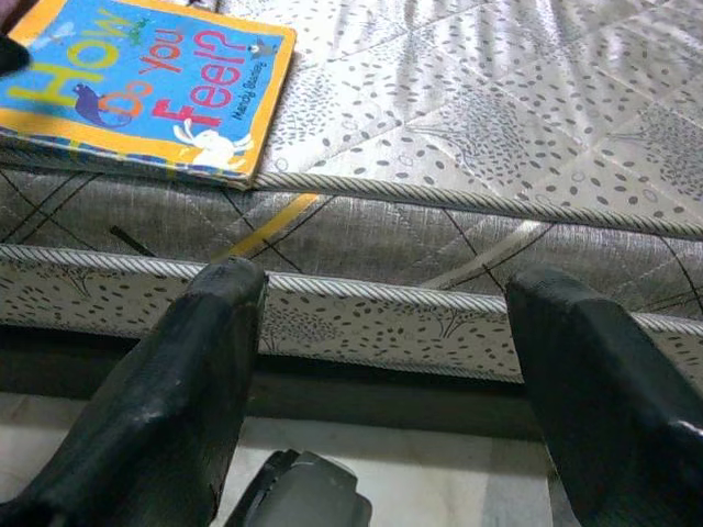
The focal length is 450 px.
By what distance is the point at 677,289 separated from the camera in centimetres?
30.6

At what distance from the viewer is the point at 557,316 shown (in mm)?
76

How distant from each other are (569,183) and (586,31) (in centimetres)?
22.7

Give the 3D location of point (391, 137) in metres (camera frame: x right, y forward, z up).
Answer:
(0.029, 0.321, 0.086)

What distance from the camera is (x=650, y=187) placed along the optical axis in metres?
0.318

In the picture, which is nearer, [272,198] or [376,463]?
[272,198]

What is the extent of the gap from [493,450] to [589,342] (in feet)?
2.015

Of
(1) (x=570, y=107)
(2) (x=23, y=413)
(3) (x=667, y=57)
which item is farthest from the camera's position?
(2) (x=23, y=413)

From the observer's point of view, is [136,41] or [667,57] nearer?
[136,41]

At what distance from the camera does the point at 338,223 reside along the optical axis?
0.289 m

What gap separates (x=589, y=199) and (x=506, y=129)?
0.263 feet

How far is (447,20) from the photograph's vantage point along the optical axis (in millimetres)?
427

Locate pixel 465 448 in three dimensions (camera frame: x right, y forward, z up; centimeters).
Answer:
(15.4, 60.2, -25.7)

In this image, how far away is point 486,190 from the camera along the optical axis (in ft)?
0.982

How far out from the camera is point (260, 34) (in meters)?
0.351

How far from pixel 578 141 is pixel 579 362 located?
0.322 meters

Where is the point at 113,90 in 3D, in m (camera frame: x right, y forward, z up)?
(-0.155, 0.292, 0.109)

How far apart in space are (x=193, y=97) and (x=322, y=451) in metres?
0.460

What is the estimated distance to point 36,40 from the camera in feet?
0.995

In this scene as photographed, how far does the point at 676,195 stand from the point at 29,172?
0.427 m

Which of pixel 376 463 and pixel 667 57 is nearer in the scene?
pixel 667 57

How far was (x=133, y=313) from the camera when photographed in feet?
1.204

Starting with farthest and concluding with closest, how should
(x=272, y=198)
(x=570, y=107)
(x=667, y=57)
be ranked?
(x=667, y=57) > (x=570, y=107) > (x=272, y=198)
